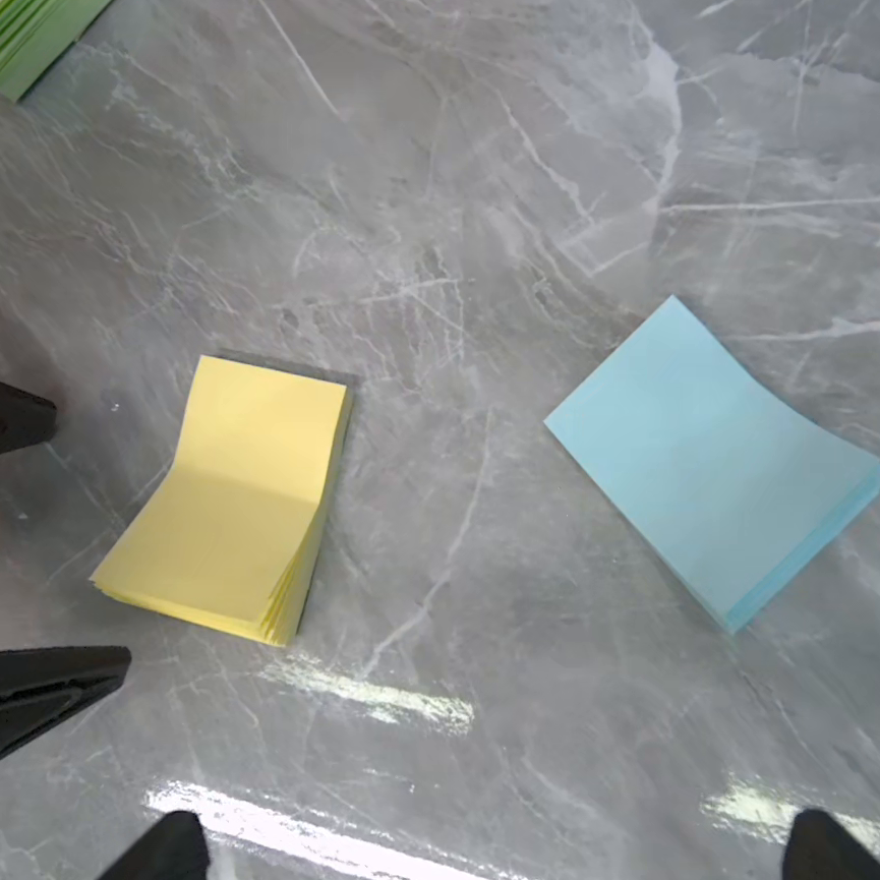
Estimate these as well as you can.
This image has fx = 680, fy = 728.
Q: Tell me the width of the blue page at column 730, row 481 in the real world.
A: around 5.2 cm
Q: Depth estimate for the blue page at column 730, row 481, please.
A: around 18.7 cm
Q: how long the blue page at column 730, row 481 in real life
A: around 7.6 cm
